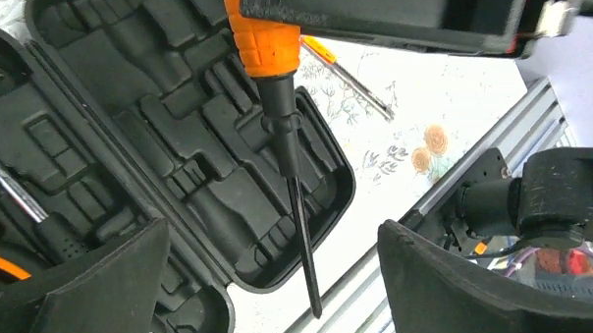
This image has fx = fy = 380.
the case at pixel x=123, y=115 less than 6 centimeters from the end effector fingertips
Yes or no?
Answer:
no
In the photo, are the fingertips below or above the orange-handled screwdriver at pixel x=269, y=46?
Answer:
below
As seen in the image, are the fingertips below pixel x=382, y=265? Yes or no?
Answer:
no
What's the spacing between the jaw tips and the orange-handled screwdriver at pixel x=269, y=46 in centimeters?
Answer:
~6.7 centimeters
